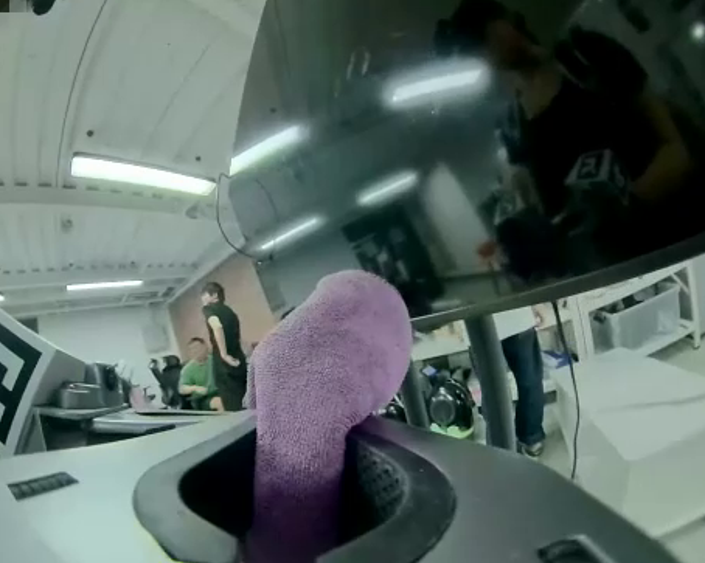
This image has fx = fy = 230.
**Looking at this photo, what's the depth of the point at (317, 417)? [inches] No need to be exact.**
3 in.

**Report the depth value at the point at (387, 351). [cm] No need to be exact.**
10 cm.

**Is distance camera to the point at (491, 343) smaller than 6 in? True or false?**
False.

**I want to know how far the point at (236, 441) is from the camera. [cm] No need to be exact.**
7 cm.

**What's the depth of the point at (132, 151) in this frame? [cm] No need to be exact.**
140 cm.

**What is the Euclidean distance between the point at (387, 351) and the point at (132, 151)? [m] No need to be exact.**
2.65 m.

